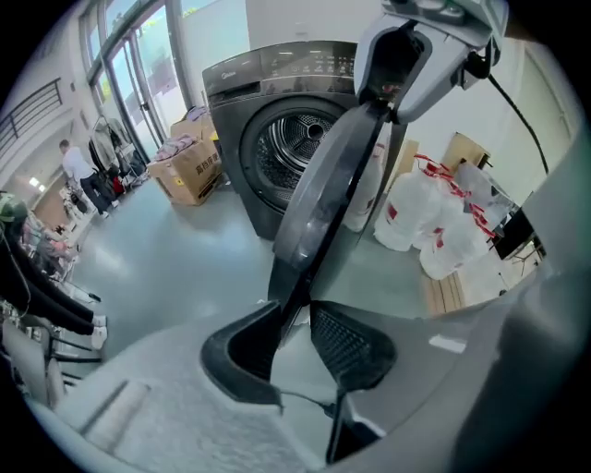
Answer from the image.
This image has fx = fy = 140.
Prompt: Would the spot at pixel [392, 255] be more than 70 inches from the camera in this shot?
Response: no

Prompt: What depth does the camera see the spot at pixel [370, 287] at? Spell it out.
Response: twenty-seven inches

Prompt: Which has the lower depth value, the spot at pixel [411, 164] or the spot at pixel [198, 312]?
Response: the spot at pixel [198, 312]

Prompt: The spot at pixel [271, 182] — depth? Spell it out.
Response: twenty-three inches

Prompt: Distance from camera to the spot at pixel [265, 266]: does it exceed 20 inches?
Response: yes

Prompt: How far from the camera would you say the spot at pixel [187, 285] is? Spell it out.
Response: twenty-seven inches

